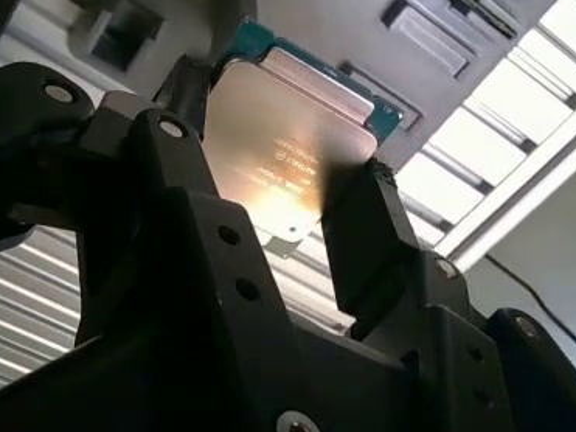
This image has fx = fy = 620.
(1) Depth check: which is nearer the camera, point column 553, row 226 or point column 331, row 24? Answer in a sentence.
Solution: That would be point column 331, row 24.
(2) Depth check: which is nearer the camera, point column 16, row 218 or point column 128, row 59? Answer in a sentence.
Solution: That would be point column 16, row 218.
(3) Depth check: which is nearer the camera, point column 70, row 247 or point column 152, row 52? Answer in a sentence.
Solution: That would be point column 152, row 52.
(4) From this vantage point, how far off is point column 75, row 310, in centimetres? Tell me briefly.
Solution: Depth: 47.0 cm.
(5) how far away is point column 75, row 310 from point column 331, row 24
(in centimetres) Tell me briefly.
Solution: Just about 29.0 cm.
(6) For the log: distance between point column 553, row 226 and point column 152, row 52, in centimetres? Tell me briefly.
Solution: About 138.7 cm apart.
